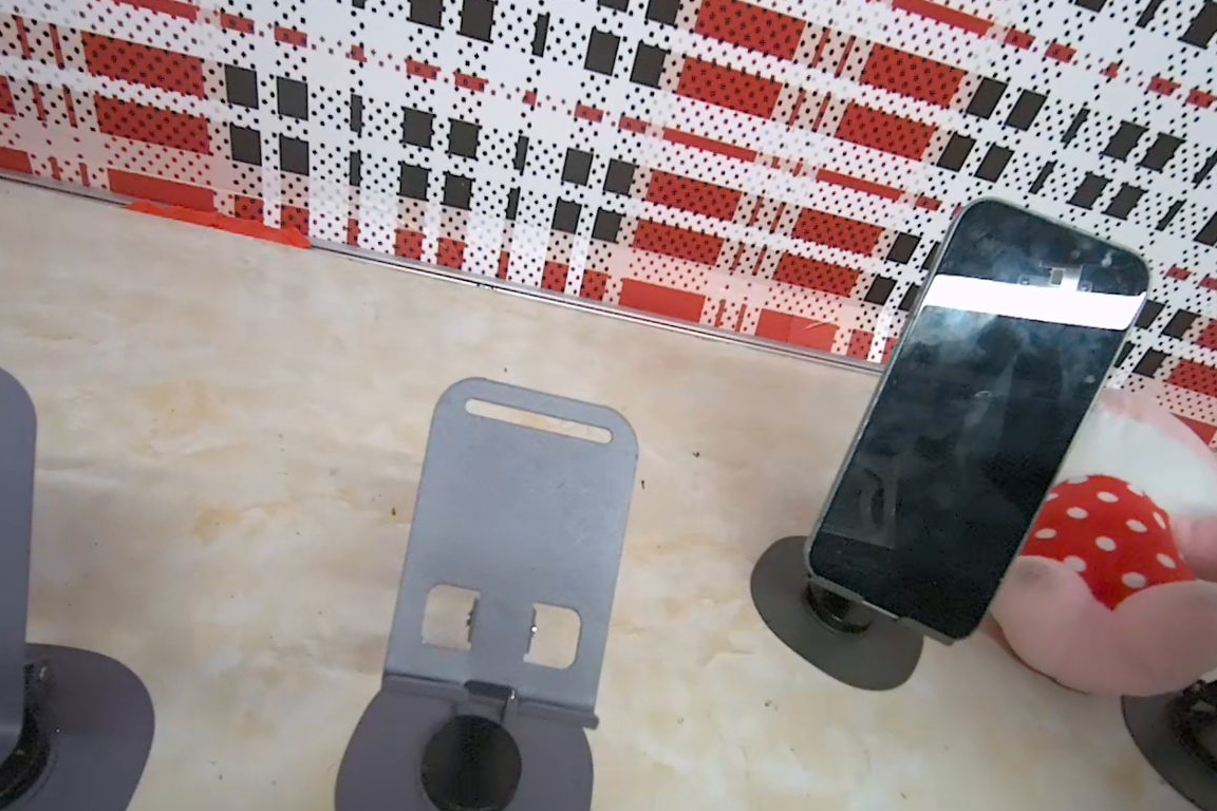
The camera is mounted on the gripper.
The side of the image the pink plush toy must move toward to reach the grey stand located at 463,794 is the left.
direction to move the grey stand located at 463,794 to reach the phone, left or right: right
In image terms, the vertical direction the grey stand located at 463,794 must move to reach the phone is up.
